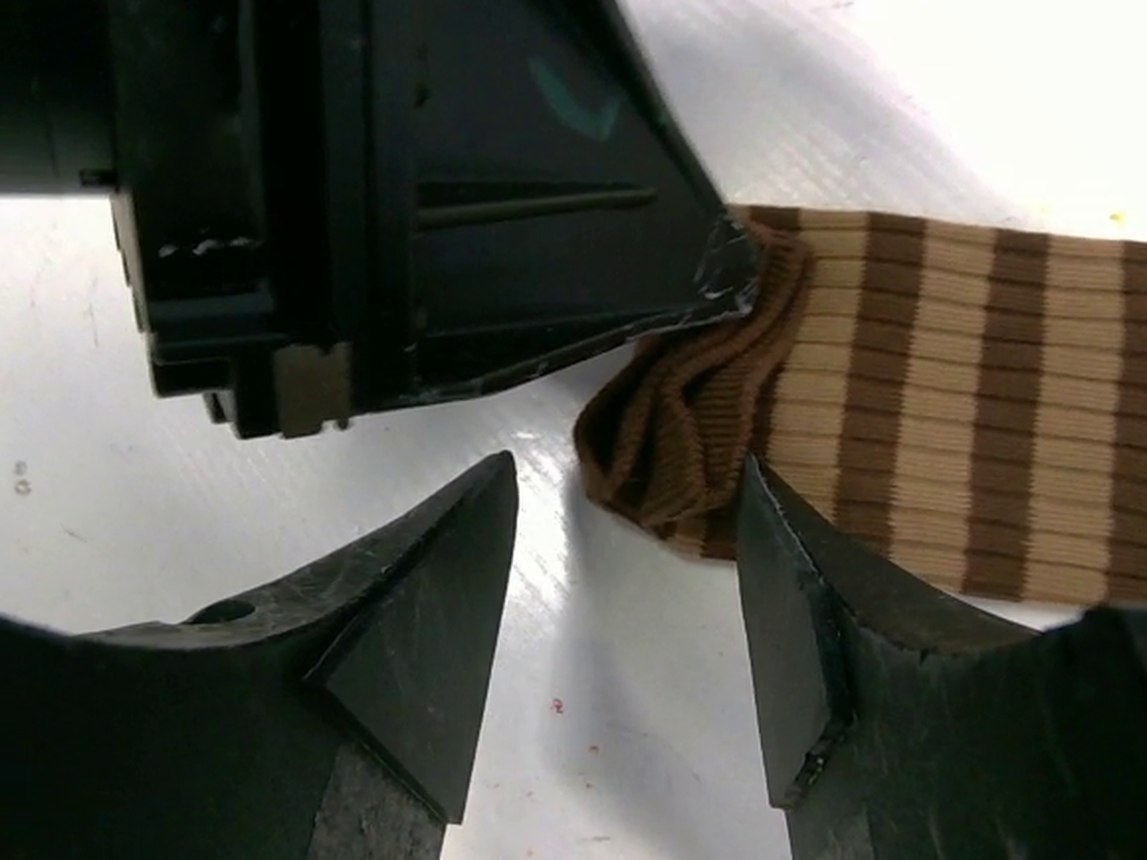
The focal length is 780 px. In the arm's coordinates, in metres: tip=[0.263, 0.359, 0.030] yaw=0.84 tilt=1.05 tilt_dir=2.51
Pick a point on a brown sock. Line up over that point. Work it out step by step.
Brown sock: at (1027, 413)
Spot straight below the gripper: (622, 476)
Offset right in the image ≈ 0.076 m
Offset up in the image ≈ 0.012 m
Image right, in the arm's axes = (cos(yaw), sin(yaw)) = (cos(0.84), sin(0.84)) = (0.667, 0.745)
Image up, in the arm's axes = (-sin(yaw), cos(yaw)) = (-0.745, 0.667)
Move = offset right × image right + offset up × image up = 0.076 × (0.667, 0.745) + 0.012 × (-0.745, 0.667) = (0.042, 0.065) m
Goal = tip + move = (0.263, 0.359) + (0.042, 0.065) = (0.305, 0.424) m
Length of the move = √(0.042² + 0.065²) = 0.077 m
Lined up already (within 0.02 m)? 0.077 ≥ 0.02, so no
